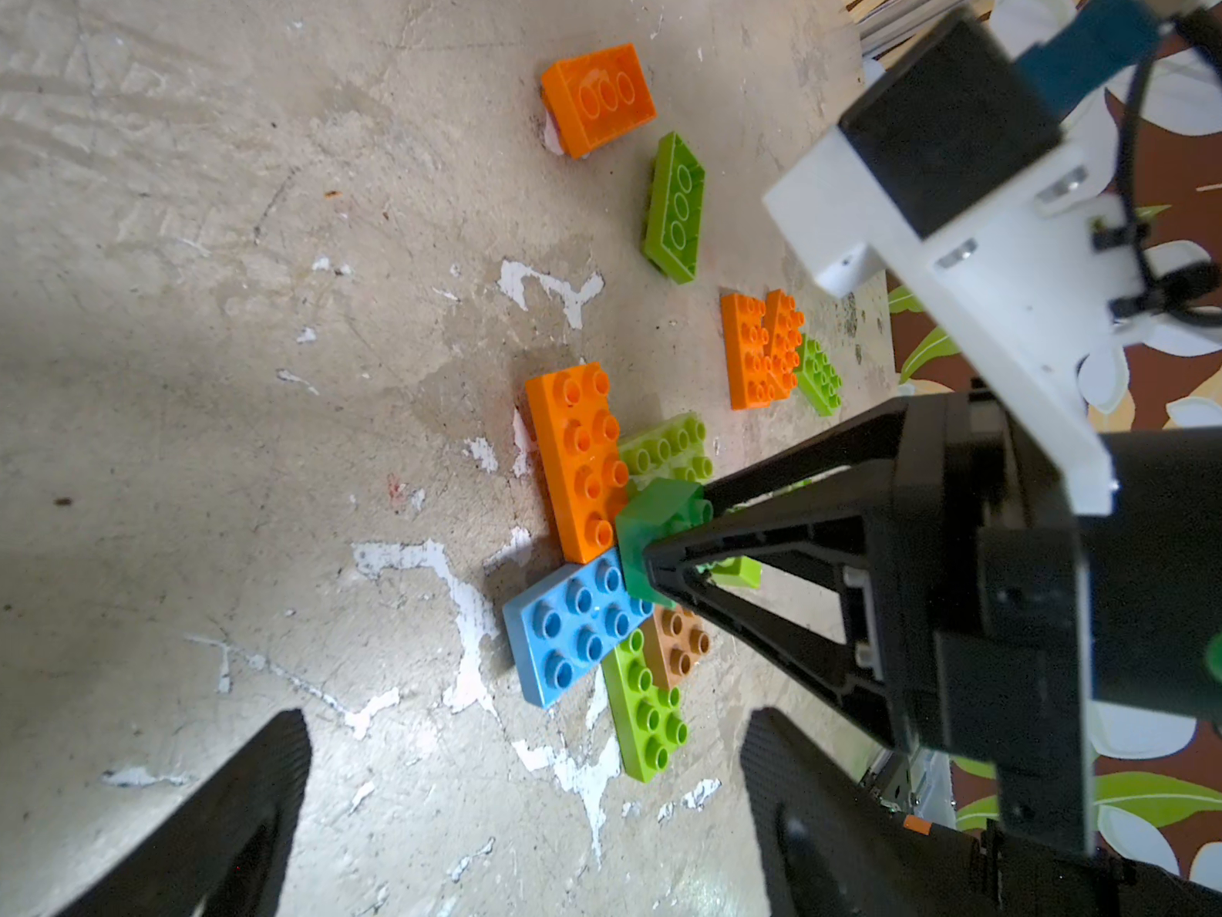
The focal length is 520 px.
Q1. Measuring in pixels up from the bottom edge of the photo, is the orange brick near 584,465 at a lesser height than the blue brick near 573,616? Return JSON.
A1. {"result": "no"}

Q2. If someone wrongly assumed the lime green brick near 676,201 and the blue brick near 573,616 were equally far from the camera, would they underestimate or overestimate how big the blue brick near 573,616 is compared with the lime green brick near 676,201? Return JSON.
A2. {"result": "overestimate"}

